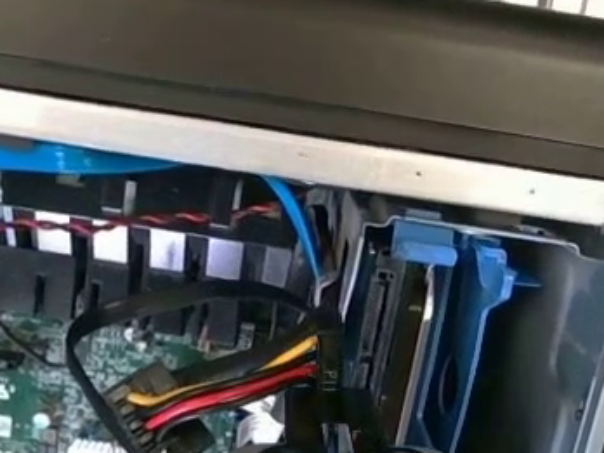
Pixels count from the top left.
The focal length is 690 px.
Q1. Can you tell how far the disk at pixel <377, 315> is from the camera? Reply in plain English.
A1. In this image, the depth of the disk at pixel <377, 315> is roughly 19.1 cm.

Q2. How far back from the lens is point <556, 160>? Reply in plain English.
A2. From where the picture was taken, point <556, 160> is about 16.5 cm away.

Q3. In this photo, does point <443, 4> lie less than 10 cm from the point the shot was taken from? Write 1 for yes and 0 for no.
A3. 0

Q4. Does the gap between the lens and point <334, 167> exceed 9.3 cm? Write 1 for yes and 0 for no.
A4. 1

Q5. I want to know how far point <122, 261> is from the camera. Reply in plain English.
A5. The distance from the camera to point <122, 261> is 24.6 cm.

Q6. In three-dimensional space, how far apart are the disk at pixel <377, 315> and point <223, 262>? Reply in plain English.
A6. The straight-line distance between the disk at pixel <377, 315> and point <223, 262> is 7.3 cm.

